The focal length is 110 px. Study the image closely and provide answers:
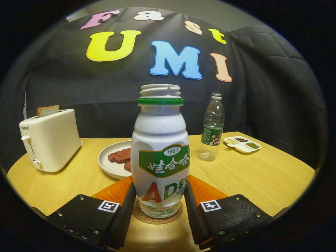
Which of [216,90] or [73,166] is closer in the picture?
[73,166]

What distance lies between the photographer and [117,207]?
57 mm

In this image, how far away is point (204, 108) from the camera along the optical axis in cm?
67.9

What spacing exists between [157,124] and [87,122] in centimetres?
53.7

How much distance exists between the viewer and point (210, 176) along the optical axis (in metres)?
0.232

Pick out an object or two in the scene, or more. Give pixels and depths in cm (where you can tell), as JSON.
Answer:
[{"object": "milk-drink bottle", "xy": [160, 154], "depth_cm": 8.0}, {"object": "toaster", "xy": [50, 140]}, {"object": "round coaster", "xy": [156, 218]}, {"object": "worktop", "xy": [268, 175]}, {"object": "white plate", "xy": [109, 164], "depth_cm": 24.7}, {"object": "clear water bottle", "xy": [212, 127]}]

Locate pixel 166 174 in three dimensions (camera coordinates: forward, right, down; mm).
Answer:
(85, 0, 45)

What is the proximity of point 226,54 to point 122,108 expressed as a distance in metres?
0.910

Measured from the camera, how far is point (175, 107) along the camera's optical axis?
8.6cm

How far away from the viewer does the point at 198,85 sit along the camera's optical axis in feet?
2.073

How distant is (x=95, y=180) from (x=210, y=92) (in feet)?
2.459

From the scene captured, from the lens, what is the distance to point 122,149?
305mm

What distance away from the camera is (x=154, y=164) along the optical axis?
8.1cm

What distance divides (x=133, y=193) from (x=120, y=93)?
50.9 centimetres

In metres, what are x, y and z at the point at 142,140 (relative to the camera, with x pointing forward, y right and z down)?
(0.082, -0.019, 0.013)

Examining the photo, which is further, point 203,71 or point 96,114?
point 203,71

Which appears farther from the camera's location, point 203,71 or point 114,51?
point 203,71

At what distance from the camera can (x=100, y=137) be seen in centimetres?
49.5
